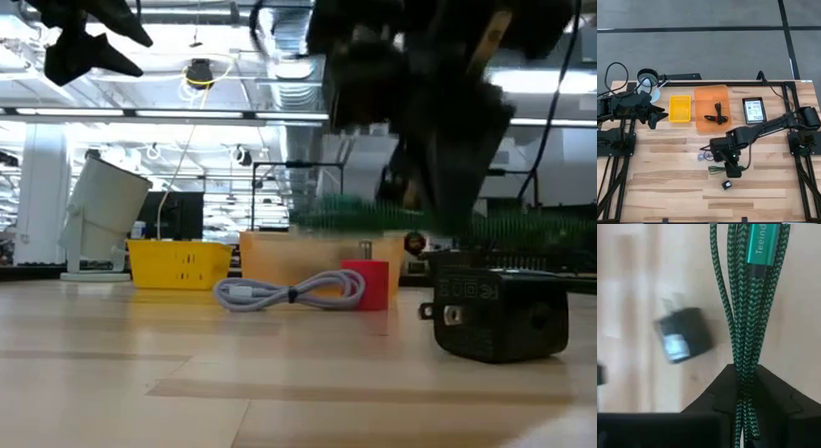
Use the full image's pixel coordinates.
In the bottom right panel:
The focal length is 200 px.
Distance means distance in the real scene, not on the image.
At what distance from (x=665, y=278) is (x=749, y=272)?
0.128 metres

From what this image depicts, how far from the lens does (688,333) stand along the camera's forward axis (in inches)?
6.02

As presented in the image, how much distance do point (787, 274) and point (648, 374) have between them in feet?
0.567

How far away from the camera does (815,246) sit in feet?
0.423

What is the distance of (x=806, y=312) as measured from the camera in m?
0.137

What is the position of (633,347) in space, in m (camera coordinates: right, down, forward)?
(-0.084, 0.013, 0.234)

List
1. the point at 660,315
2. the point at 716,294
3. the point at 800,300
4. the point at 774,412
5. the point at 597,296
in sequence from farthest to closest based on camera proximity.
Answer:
the point at 597,296
the point at 660,315
the point at 716,294
the point at 800,300
the point at 774,412

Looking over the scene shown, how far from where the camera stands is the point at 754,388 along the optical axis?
0.095 metres

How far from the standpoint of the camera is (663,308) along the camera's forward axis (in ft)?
0.665

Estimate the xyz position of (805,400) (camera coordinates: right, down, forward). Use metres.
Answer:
(0.032, 0.021, 0.065)

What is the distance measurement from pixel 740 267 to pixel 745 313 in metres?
0.020

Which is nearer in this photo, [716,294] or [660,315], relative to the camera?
[716,294]

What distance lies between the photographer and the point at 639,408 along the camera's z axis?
0.246m

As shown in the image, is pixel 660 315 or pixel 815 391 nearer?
pixel 815 391

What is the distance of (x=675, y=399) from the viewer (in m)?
0.215

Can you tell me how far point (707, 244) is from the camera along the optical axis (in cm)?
16.8

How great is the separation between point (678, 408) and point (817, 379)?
13.9cm
